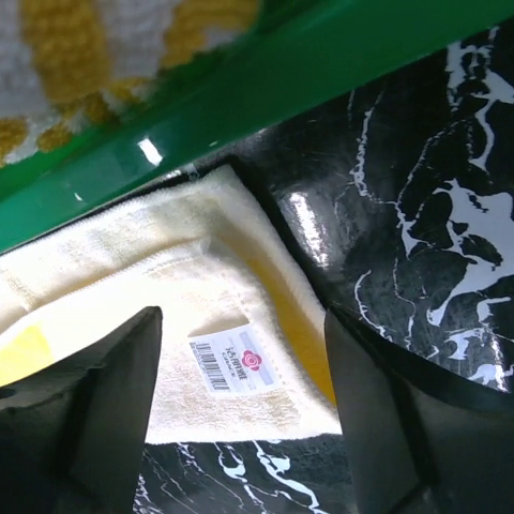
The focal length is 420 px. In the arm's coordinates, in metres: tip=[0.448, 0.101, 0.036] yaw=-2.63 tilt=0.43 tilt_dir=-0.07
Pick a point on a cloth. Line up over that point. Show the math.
Cloth: at (194, 251)
Where the gripper would land: (251, 300)
Gap right in the image: about -0.025 m
Gap up in the image: about 0.013 m
Image right, in the arm's axes = (cos(yaw), sin(yaw)) = (cos(-2.63), sin(-2.63)) = (-0.872, -0.490)
Image up, in the arm's axes = (-sin(yaw), cos(yaw)) = (0.490, -0.872)
Move = gap right * image right + gap up * image up = -0.025 * (-0.872, -0.490) + 0.013 * (0.490, -0.872) = (0.028, 0.001) m
Goal = tip + move = (0.448, 0.101) + (0.028, 0.001) = (0.476, 0.102) m
Length of the move = sqrt(0.028^2 + 0.001^2) = 0.028 m
Lined up before the move (within 0.02 m)? 0.028 >= 0.02, so no
